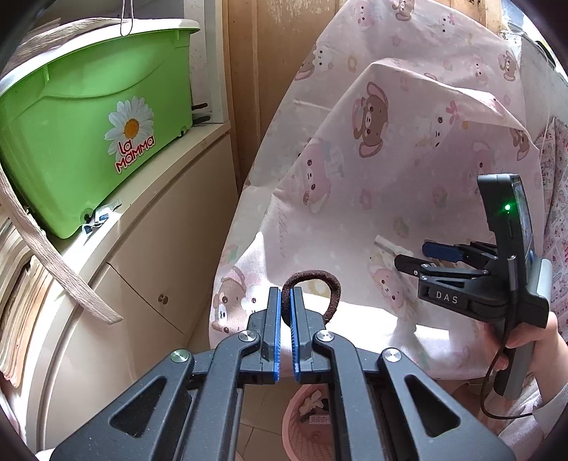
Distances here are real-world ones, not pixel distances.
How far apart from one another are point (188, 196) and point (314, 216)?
0.954 ft

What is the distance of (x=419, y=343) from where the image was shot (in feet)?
0.539

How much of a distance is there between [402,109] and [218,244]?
0.554 meters

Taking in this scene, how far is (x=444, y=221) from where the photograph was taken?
0.837 ft

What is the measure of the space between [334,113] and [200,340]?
24.65 inches

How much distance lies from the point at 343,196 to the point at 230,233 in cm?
14.8

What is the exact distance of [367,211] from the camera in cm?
27.0

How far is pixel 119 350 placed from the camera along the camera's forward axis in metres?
0.260

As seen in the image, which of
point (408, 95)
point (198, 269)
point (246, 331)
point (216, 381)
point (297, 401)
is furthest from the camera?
point (198, 269)

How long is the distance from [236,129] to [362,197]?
0.571 m

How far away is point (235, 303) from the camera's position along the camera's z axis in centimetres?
19.5

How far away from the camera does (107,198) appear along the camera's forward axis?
0.276 m

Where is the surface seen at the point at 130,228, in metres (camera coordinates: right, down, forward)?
(-0.237, -0.014, 0.279)

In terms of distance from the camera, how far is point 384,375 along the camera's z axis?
0.059 m

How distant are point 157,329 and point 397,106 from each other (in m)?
0.564

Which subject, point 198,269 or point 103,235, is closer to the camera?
point 103,235

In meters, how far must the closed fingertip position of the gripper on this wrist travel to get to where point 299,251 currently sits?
0.108

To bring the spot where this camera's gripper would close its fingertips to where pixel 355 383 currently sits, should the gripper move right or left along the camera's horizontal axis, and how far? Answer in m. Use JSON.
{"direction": "right", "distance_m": 0.023}

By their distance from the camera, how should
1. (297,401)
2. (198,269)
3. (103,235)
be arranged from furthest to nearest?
(198,269) → (297,401) → (103,235)

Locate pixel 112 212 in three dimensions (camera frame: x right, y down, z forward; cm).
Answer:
(-26.0, -3.8, 25.6)

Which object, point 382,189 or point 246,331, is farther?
point 382,189

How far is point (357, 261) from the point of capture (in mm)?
233

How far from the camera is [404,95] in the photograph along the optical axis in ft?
0.624

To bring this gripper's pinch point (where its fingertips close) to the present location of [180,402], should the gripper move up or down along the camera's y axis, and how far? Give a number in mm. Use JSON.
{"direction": "down", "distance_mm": 18}

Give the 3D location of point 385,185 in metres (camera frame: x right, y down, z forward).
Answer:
(0.136, -0.068, 0.261)

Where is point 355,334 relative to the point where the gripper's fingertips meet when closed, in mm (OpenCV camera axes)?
(67, 54, 47)

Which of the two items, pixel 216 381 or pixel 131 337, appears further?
pixel 131 337
